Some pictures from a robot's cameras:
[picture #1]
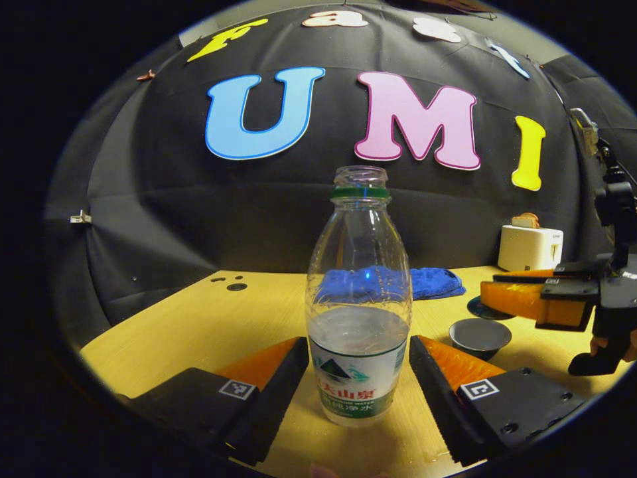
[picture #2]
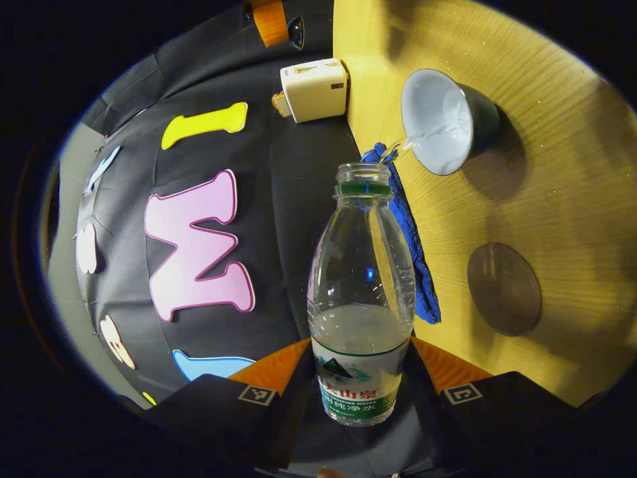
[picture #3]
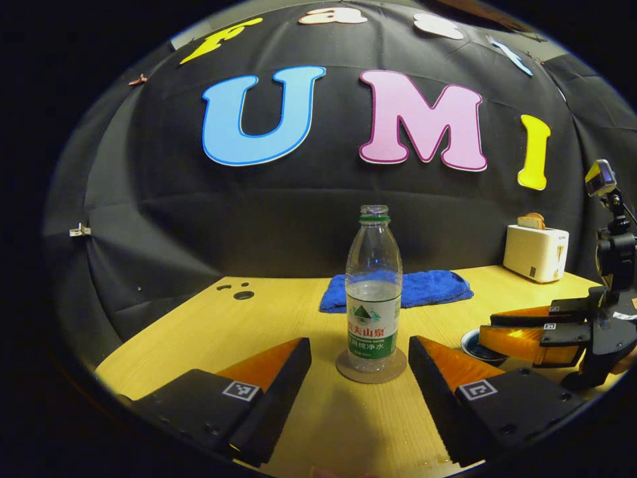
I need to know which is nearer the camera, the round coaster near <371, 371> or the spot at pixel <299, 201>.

round coaster near <371, 371>

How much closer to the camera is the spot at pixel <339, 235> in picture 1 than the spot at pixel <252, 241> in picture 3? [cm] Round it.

43

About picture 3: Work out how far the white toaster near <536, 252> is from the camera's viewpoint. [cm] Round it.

34

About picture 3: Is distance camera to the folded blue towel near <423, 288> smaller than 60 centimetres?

yes

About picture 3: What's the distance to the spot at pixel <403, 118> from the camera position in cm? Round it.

39

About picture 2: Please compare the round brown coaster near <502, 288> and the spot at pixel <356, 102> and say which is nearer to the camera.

round brown coaster near <502, 288>

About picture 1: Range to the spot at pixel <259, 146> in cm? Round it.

45

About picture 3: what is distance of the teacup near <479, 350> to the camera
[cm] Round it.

16

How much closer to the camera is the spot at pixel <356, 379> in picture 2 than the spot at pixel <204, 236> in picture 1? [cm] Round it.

48

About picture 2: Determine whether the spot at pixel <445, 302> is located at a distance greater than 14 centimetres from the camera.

yes

